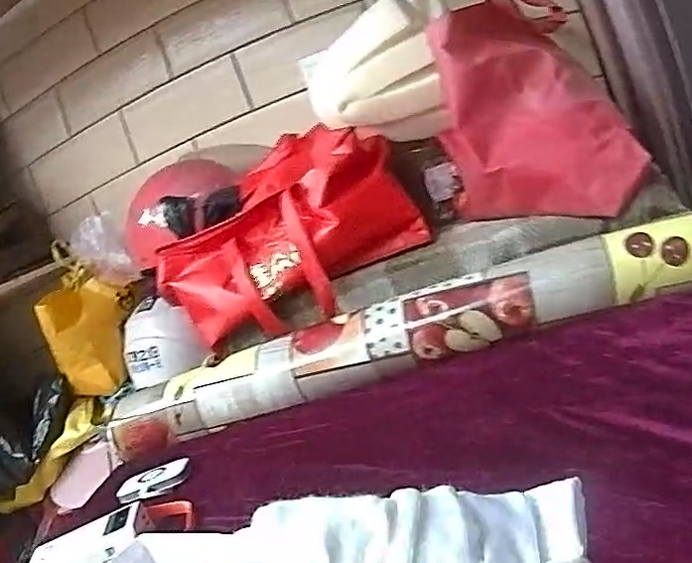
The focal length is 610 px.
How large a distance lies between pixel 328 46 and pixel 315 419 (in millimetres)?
767

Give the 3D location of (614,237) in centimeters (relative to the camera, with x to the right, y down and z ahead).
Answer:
(33.1, -6.7, 71.7)

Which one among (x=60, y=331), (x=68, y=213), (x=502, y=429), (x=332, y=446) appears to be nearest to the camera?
(x=502, y=429)

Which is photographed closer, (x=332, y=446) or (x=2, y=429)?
(x=332, y=446)

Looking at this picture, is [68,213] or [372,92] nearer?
[372,92]

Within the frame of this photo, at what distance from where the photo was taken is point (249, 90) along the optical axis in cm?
119.9

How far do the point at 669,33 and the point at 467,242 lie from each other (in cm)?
42.7

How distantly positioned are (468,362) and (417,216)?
0.270m

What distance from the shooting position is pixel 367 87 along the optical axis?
909mm

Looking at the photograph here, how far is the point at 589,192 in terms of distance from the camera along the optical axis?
2.472 ft

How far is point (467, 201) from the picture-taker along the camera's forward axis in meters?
0.917

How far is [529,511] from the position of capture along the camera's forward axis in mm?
97

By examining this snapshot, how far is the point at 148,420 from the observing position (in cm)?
86.6

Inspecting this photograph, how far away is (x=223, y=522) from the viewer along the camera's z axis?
569mm

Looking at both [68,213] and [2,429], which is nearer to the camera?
[2,429]

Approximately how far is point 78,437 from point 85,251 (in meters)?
0.356

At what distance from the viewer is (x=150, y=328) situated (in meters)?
1.073

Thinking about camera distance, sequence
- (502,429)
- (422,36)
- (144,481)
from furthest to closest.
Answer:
(422,36), (144,481), (502,429)

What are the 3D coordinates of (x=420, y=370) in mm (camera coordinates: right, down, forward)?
(93, 112, 760)

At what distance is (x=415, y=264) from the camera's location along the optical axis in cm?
86.9

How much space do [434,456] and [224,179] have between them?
70.4cm

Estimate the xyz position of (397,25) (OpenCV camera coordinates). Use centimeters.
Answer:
(6.8, -38.5, 85.3)

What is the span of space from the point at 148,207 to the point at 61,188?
396mm
